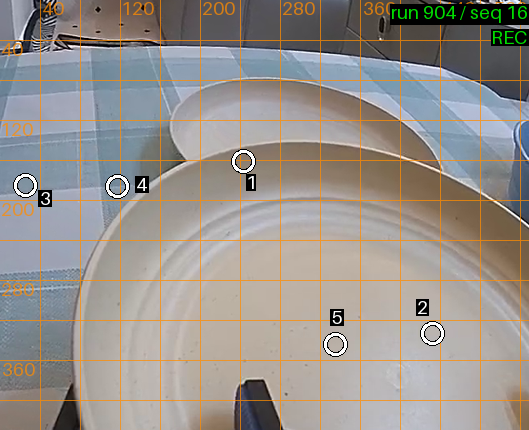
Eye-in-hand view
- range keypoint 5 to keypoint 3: 232 mm.
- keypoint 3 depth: 293 mm.
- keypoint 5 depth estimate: 157 mm.
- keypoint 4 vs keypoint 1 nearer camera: Keypoint 1.
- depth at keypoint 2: 171 mm.
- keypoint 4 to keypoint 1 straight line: 145 mm.
